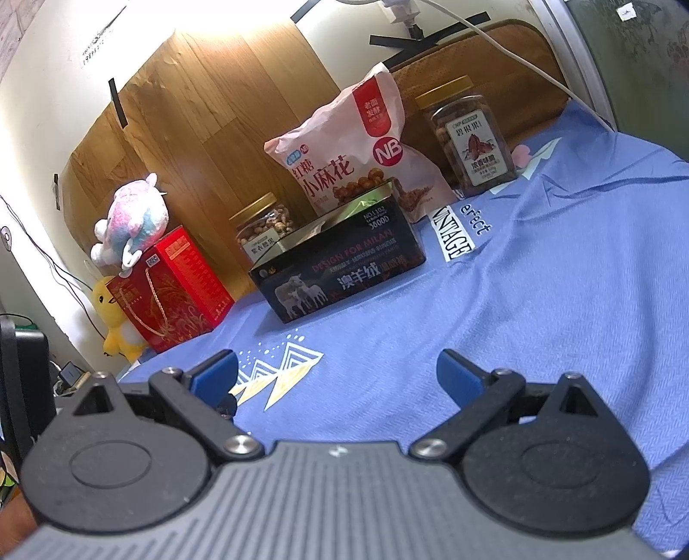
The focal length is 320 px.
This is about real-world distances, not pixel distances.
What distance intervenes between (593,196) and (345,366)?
0.973 feet

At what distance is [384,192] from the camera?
426 mm

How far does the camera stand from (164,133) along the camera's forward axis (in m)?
0.52

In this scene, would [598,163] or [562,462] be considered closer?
[562,462]

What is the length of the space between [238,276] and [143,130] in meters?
0.38

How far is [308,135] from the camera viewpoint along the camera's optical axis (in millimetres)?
449

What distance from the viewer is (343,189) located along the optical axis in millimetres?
465

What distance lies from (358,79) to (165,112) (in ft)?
1.22

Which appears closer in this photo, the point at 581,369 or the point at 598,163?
the point at 581,369

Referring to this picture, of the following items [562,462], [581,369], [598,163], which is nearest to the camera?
[562,462]

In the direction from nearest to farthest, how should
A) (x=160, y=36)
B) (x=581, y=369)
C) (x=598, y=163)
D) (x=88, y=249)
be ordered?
(x=581, y=369)
(x=598, y=163)
(x=160, y=36)
(x=88, y=249)

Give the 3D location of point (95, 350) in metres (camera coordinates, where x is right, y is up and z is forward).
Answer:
(-0.702, -0.220, 0.720)

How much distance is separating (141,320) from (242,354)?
342 millimetres

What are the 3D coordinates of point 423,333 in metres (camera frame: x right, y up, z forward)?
(0.069, -0.046, 0.242)

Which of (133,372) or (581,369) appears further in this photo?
(133,372)

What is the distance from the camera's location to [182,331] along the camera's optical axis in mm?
570

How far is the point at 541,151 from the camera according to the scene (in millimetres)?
369

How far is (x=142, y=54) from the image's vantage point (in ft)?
1.45

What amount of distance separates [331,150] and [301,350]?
0.29m

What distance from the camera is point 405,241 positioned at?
338 mm

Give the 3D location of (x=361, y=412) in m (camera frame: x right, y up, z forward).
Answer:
(0.018, -0.096, 0.207)

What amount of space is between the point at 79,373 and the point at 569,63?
132.9 cm

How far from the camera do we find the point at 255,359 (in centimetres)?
36.0
